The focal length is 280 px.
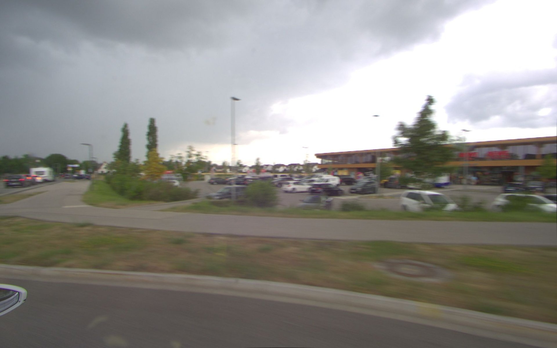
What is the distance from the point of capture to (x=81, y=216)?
10027 millimetres

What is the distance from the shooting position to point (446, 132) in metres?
13.5

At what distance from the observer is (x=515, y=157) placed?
2122 inches

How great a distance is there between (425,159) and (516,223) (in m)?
4.75

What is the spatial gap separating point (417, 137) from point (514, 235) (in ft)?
22.2

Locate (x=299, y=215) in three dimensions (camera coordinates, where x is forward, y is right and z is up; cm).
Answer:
(1033, 74, -127)

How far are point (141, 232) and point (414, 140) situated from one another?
11.2 m

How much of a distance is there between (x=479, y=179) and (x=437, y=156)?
2252 inches

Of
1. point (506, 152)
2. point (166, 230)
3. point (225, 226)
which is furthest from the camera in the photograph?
point (506, 152)

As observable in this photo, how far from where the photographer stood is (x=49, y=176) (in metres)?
51.6

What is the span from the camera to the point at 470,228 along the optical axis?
7817 millimetres

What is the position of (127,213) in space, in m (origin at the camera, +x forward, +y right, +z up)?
(10.66, -5.67, -1.24)

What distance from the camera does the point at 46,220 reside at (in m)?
9.18

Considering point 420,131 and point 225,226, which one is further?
point 420,131

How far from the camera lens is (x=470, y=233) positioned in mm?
7124

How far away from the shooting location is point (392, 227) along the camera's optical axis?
25.7 ft

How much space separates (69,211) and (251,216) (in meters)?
7.47

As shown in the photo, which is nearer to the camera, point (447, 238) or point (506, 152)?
point (447, 238)

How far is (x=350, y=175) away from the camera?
78376 millimetres

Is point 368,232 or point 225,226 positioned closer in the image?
point 368,232

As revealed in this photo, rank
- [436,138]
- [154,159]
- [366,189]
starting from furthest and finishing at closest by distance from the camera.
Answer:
1. [366,189]
2. [154,159]
3. [436,138]

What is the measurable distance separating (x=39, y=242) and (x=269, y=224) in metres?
5.37

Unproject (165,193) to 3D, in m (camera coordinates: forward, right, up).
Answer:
(16.35, -6.53, -0.80)
